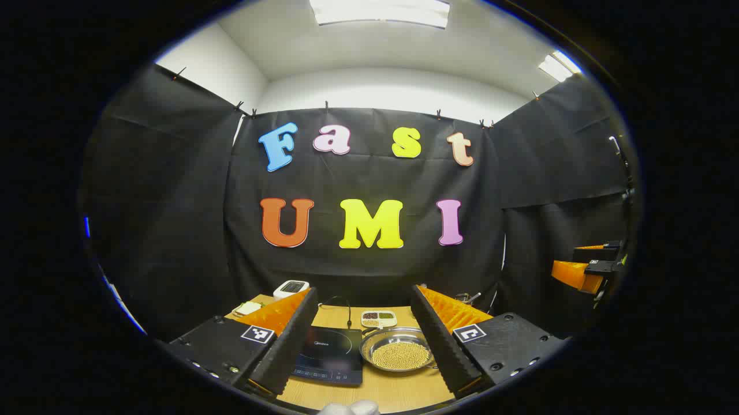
What is the distance between the camera and point <452, 241>?
~1.028 m
Okay, point <319, 343> versus point <462, 176>: which one's closer to the camera?
point <319, 343>
Please tell me the depth of point <515, 285> as seen from the camera.
~0.794 m
Tell me the distance from the camera to point <402, 200>.
~1.057 m
Give me the depth of point <381, 185>.
~1.064 m
